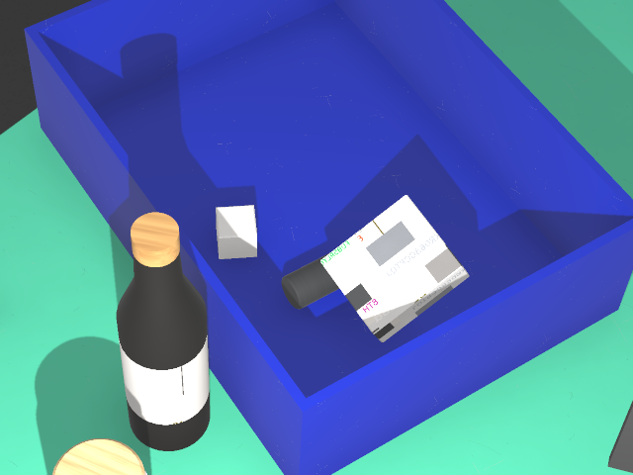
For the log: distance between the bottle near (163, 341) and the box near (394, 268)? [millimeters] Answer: 213 millimeters.
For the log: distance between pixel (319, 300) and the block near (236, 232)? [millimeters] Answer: 84 millimeters.
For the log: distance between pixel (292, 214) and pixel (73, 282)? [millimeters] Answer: 184 millimeters.
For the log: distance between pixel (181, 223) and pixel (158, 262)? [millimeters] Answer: 287 millimeters.
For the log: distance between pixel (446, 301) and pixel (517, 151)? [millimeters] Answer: 133 millimeters.
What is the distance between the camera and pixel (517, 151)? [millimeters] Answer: 1210 millimeters.
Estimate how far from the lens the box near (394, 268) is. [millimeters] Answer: 1129 millimeters.
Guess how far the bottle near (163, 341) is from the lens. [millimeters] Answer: 993 millimeters.
